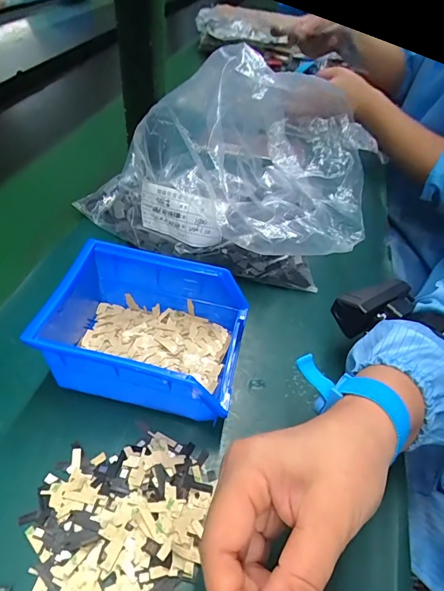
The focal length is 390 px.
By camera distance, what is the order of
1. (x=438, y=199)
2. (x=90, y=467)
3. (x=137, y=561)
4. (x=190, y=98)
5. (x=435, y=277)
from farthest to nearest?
(x=435, y=277), (x=438, y=199), (x=190, y=98), (x=90, y=467), (x=137, y=561)

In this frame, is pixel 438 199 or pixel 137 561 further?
pixel 438 199

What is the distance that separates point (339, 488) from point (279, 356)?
0.182 metres

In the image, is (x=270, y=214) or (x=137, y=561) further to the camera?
(x=270, y=214)

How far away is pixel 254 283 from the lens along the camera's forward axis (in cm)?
40.5

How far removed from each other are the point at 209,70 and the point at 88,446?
12.90 inches

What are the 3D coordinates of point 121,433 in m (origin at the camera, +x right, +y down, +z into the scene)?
(-0.073, 0.101, 0.285)

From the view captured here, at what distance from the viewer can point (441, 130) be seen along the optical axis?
0.629 meters

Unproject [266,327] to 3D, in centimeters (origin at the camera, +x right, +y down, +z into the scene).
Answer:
(4.2, 3.1, 37.2)

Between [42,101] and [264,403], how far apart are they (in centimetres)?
103.8

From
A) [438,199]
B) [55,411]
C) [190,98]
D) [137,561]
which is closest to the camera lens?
[137,561]

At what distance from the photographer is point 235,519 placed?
16.5 centimetres

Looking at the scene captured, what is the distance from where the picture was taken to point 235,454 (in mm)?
178

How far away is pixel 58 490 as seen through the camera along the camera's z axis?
0.251 m

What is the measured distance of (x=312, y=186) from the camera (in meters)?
0.407

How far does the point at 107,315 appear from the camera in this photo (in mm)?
348

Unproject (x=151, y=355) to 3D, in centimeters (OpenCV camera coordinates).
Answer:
(-5.7, 4.9, 31.8)

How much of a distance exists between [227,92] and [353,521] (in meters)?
0.312

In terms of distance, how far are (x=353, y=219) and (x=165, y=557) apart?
0.325 metres

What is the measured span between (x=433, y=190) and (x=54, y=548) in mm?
592

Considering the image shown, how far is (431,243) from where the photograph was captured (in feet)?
2.206

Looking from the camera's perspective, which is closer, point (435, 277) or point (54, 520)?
point (54, 520)

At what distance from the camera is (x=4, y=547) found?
9.08 inches
